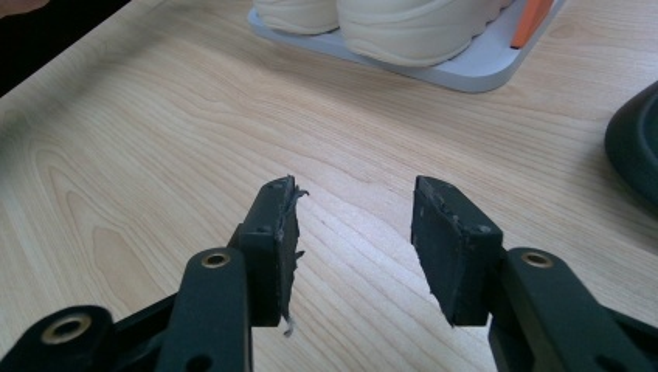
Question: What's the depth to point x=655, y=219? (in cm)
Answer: 14.1

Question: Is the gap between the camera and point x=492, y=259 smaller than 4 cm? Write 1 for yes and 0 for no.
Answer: 0

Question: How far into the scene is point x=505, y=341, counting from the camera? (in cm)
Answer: 6.7

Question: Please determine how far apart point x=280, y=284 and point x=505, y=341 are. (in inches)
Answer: 1.9

